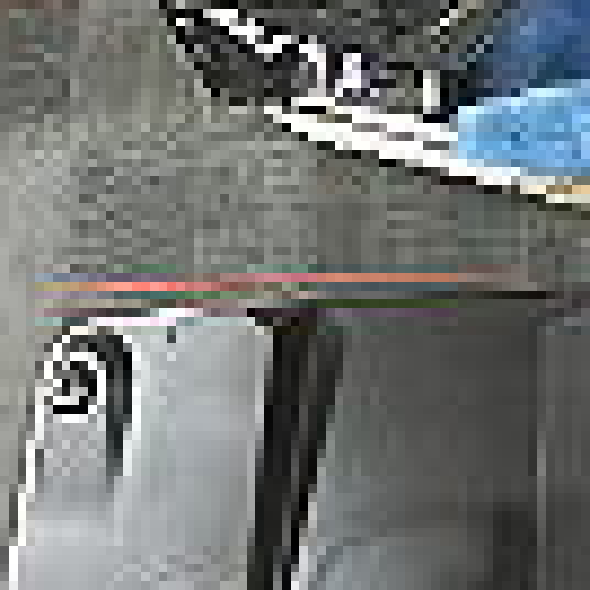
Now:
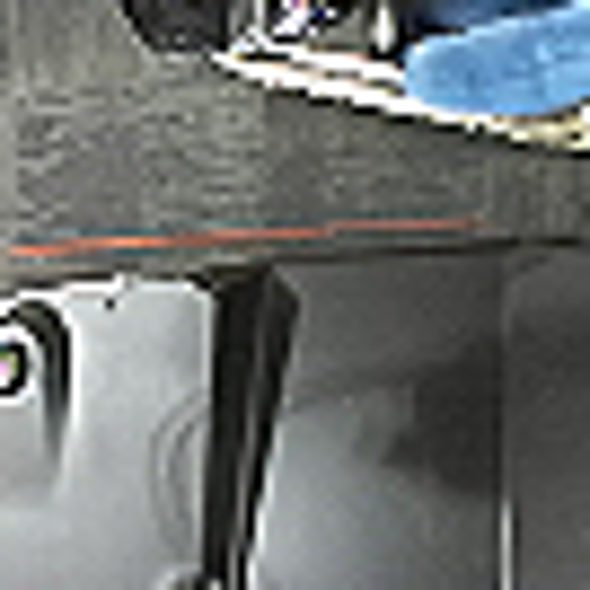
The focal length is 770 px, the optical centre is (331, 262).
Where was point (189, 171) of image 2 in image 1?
[239, 218]
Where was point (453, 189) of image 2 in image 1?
[489, 243]
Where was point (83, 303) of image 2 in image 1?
[145, 335]
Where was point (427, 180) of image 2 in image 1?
[465, 234]
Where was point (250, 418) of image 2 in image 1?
[298, 444]
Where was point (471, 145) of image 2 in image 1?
[508, 203]
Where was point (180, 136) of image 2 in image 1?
[233, 185]
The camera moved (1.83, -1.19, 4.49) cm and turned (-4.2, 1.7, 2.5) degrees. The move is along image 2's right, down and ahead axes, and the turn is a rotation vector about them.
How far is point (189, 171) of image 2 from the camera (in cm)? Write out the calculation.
Same point in image 1: (239, 218)
Lens distortion: small
With the camera's turn undone = (239, 218) rotated by (4.2, -1.7, -2.5) degrees = (212, 165)
Disparity in x = 212 - 189 = 23 px
Pixels from centre = 212 - 331 = -119 px
Depth = (focal length * move right - pixels from centre * move ahead) / disparity = (770 * 1.83 - (-119) * 4.49) / 23 = (1409.1 - (-534.31)) / 23 = 1943.41 / 23 = 84.5 cm
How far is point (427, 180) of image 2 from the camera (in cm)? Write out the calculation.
Same point in image 1: (465, 234)
Lens distortion: small
With the camera's turn undone = (465, 234) rotated by (4.2, -1.7, -2.5) degrees = (440, 172)
Disparity in x = 440 - 427 = 13 px
Pixels from centre = 440 - 331 = 109 px
Depth = (focal length * move right - pixels from centre * move ahead) / disparity = (770 * 1.83 - 109 * 4.49) / 13 = (1409.1 - 489.41) / 13 = 919.69 / 13 = 70.7 cm
